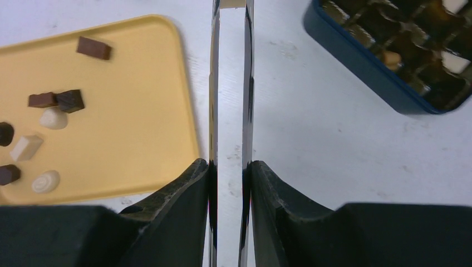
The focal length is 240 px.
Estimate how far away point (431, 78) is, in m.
0.271
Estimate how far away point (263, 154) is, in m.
0.312
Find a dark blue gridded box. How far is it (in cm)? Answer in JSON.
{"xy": [410, 102], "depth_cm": 25.0}
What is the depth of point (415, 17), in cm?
26.5
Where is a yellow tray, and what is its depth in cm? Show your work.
Location: (123, 149)
Edges: (76, 31), (102, 197)
Span in pixels = √((102 - 76)² + (197 - 31)²) = 168 px
Real span ≈ 22.5 cm
Depth = focal length · real span / span in pixels = 240 · 22.5 / 168 = 32.1 cm
